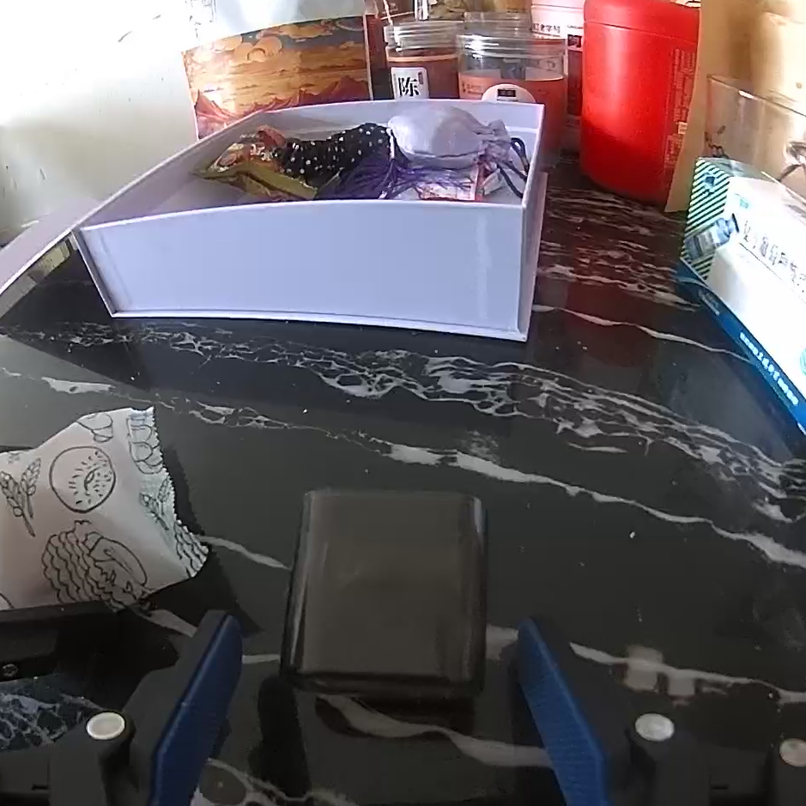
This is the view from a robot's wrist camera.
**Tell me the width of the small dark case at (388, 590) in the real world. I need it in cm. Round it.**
Probably around 4 cm.

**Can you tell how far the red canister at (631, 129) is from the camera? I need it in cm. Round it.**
The red canister at (631, 129) sits about 26 cm away.

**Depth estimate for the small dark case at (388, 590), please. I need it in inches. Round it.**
The camera is 4 in from the small dark case at (388, 590).

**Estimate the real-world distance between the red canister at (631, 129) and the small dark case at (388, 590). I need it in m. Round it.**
Around 0.34 m.

